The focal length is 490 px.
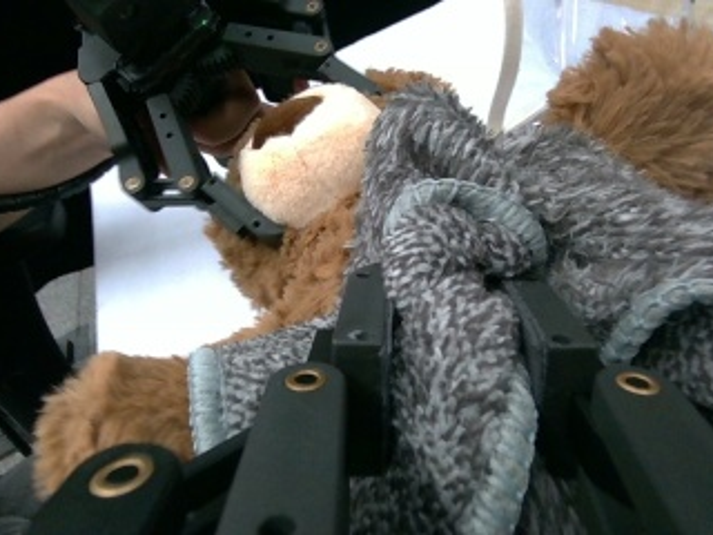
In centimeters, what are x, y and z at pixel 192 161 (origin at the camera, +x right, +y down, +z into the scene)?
(-6.8, -4.4, 20.7)

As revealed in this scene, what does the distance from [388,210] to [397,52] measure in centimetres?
44.9

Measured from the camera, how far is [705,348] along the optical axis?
76 mm

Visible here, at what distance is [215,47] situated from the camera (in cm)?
22.4

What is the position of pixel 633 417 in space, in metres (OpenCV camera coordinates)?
(0.035, 0.019, 0.058)

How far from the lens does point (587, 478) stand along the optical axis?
0.213ft

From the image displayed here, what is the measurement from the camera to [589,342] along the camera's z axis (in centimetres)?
7.0

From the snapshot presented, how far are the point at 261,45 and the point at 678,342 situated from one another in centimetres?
20.2

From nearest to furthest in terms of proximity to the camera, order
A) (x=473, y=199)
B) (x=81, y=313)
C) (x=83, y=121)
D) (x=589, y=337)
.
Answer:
(x=589, y=337), (x=473, y=199), (x=83, y=121), (x=81, y=313)

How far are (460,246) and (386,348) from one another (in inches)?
1.02

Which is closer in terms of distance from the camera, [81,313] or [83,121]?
[83,121]

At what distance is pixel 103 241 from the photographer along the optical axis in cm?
40.2

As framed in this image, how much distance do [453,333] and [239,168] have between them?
0.15 meters

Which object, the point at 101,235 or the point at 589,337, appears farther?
the point at 101,235

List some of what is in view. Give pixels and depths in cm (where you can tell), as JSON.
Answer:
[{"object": "garment", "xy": [613, 257], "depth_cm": 9.4}, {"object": "raised paw", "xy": [667, 101]}]

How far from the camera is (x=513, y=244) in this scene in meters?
0.09

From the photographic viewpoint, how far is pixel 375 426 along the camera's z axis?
7.4 centimetres

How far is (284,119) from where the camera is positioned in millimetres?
197
